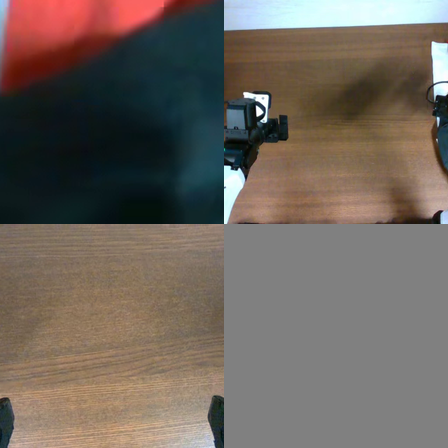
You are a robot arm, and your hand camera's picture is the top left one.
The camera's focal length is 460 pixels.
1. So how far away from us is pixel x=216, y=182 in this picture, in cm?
13.7 cm
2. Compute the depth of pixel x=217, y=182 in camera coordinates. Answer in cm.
13.7 cm
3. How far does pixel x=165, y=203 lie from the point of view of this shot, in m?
0.133 m
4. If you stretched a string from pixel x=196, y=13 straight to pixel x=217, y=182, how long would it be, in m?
0.051 m
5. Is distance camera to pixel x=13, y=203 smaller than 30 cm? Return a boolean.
True
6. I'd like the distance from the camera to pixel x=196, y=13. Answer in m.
0.134 m
